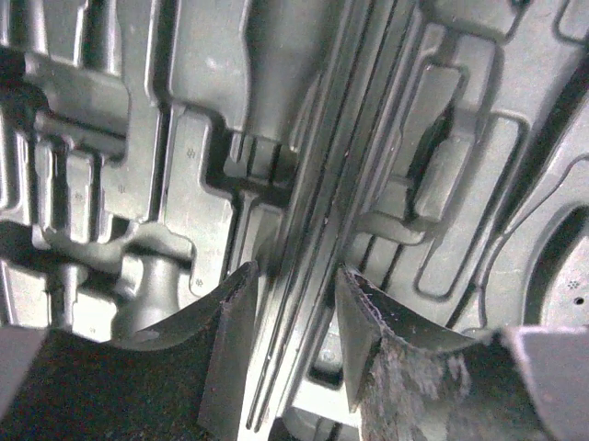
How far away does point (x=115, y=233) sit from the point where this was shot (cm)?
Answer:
Around 15.3 cm.
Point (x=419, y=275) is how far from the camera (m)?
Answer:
I'd say 0.133 m.
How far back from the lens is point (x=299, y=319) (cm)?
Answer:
Roughly 14.7 cm from the viewpoint.
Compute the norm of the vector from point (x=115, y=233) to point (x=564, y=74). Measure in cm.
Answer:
About 17.0 cm.
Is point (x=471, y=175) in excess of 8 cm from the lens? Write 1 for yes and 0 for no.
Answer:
1
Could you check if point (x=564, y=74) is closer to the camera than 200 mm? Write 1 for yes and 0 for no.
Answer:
1
